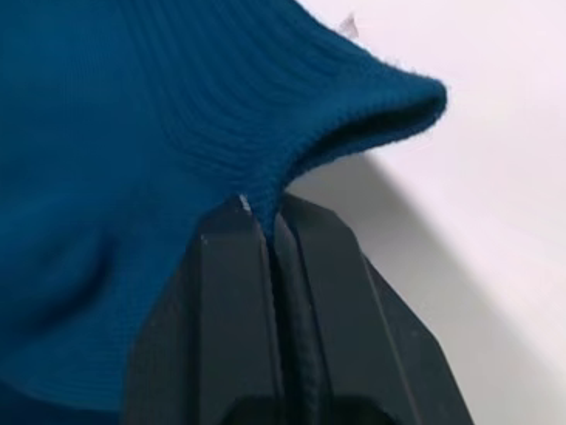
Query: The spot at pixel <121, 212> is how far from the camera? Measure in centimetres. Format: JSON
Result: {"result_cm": 12.0}
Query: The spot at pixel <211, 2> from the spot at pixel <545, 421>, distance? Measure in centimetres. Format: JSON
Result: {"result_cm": 11.2}
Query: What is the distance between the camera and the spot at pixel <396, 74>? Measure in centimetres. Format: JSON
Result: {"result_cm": 9.9}
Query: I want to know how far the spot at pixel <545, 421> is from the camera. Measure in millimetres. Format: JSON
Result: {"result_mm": 135}
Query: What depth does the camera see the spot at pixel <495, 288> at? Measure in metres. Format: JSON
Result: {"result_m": 0.146}
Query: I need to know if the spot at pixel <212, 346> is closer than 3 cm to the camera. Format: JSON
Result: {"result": false}
